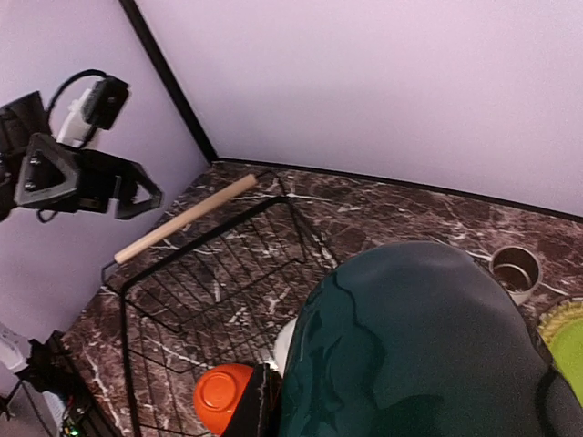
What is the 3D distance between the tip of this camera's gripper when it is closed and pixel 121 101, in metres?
0.302

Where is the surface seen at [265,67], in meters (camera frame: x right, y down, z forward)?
(-0.038, -0.329, 0.625)

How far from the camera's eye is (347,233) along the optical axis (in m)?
0.583

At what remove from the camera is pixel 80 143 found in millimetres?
272

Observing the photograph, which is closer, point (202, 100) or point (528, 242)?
point (528, 242)

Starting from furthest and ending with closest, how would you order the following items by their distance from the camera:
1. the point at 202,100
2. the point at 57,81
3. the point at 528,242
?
1. the point at 202,100
2. the point at 57,81
3. the point at 528,242

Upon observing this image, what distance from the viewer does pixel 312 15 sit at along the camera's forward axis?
0.476 m

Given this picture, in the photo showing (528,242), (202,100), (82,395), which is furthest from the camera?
(202,100)

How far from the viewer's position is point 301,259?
57.7 centimetres

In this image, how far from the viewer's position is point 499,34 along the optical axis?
324 mm

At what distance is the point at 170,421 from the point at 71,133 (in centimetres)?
45.1

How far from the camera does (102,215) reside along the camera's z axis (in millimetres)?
740

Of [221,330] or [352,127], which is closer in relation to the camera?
[221,330]

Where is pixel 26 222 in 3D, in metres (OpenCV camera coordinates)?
(-0.609, 0.008, 0.570)

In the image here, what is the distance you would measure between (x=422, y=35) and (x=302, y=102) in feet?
0.994

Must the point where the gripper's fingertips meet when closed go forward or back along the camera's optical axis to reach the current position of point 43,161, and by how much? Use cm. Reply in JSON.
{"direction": "forward", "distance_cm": 11.9}

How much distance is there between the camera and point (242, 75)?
673 millimetres

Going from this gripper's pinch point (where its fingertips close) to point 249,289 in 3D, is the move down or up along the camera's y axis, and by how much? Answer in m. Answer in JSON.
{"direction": "down", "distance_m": 0.079}

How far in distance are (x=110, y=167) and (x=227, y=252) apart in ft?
1.253

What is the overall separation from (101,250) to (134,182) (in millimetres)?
564

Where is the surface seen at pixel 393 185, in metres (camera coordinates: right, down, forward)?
(0.233, -0.071, 0.628)

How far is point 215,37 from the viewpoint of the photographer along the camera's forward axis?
24.52 inches

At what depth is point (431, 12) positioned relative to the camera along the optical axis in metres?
0.364

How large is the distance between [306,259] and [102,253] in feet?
1.866

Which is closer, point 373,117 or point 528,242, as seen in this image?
point 528,242

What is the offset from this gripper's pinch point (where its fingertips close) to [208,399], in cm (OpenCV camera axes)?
(-9.9, 18.6, 26.4)

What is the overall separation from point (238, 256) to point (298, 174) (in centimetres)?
25.9
